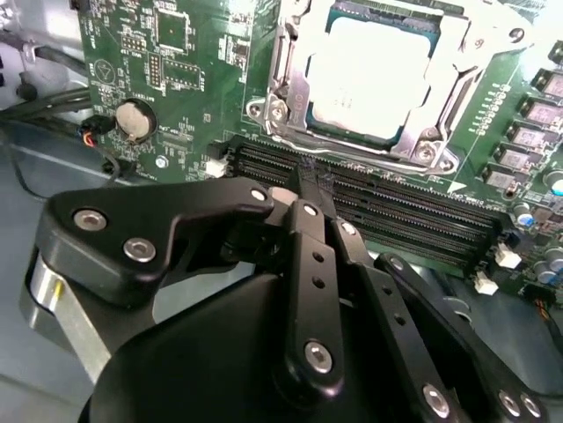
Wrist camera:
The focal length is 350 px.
Let me know the depth of the spot at 381,101.
A: 9 centimetres
B: 15 centimetres
B

I'd like the distance from the camera to the spot at 169,70.
A: 31 centimetres
B: 17 centimetres
B

I want to know how far the spot at 369,305 is from the camera.
A: 9 centimetres
B: 6 centimetres
C: 13 centimetres
A

For this image, determine the depth of the spot at 120,58.
A: 4 centimetres
B: 18 centimetres
C: 8 centimetres
D: 36 centimetres
B

What depth does the camera see the spot at 215,337 at?
A: 7 centimetres
B: 3 centimetres
A

Let me know the depth of the spot at 90,52.
A: 18 centimetres
B: 10 centimetres
C: 3 centimetres
D: 5 centimetres
A

Checking: how far is the spot at 106,190 from my camera right now?
A: 4 centimetres
B: 2 centimetres
C: 1 centimetre
D: 8 centimetres
D

